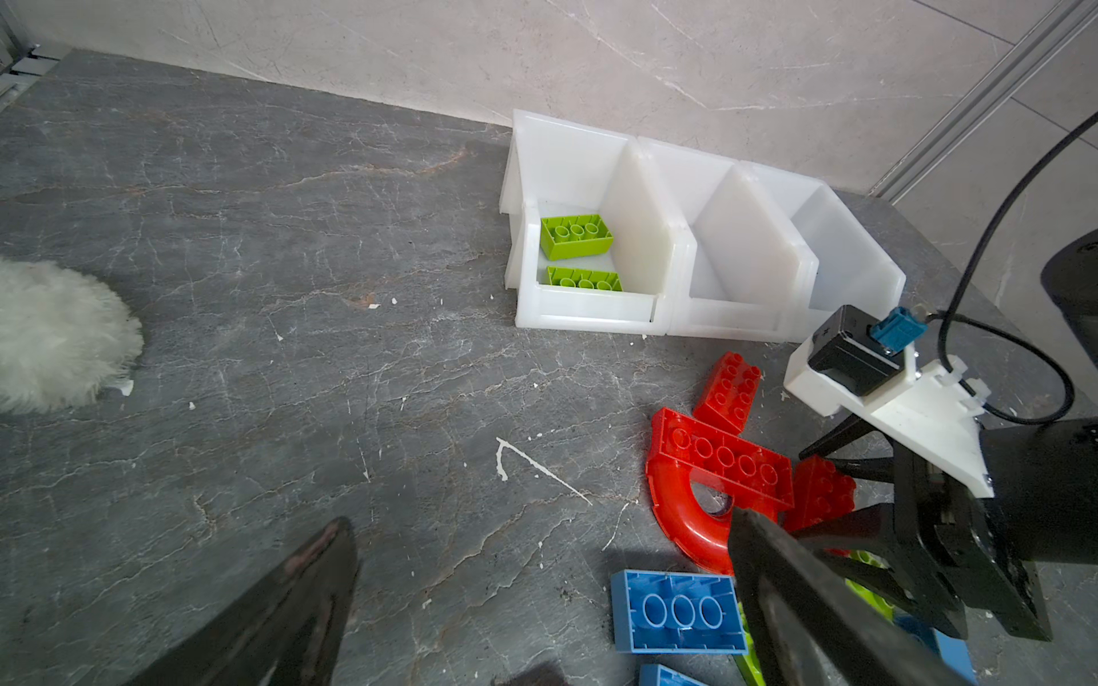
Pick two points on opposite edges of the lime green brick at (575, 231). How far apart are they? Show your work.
Actual size ≈ 3.9 cm
Edge pixels: (574, 215), (578, 256)
Size in pixels = √((578 - 574)² + (256 - 215)²) = 41 px
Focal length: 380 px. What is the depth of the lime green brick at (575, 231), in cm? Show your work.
Distance = focal length × actual size / size in pixels = 380 × 3.9 / 41 = 36.1 cm
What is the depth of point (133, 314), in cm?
22.7
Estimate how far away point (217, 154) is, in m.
0.32
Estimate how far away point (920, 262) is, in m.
0.58
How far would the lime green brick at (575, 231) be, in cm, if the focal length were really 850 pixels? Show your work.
Distance = focal length × actual size / size in pixels = 850 × 3.9 / 41 = 80.9 cm
